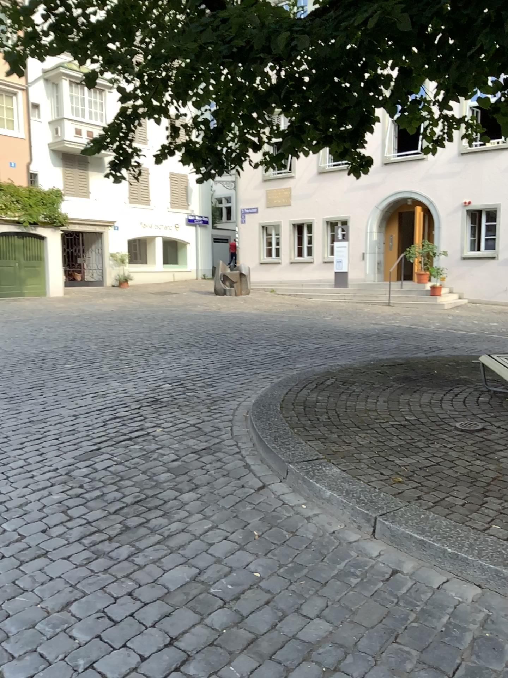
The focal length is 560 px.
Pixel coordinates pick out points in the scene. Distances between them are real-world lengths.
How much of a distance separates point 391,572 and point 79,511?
1744 mm

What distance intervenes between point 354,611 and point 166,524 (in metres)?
1.16

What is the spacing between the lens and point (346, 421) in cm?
454

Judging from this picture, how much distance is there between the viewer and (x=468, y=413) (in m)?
4.70

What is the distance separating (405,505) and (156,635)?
4.74ft

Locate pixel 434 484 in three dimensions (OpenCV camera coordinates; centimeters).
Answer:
(104, 85, 326)

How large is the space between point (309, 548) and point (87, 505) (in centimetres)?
134

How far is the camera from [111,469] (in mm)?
3805

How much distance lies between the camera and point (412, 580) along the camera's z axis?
244cm

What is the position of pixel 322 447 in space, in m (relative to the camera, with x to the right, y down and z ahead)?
(0.47, 0.77, 3.92)

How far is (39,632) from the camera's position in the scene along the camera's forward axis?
218 centimetres

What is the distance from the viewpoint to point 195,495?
3.38m

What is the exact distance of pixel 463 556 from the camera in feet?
8.27

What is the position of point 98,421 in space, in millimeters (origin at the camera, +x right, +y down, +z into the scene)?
(-1342, 717, 4801)

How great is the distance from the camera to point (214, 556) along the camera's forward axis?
269 centimetres

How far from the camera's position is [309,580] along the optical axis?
248 centimetres
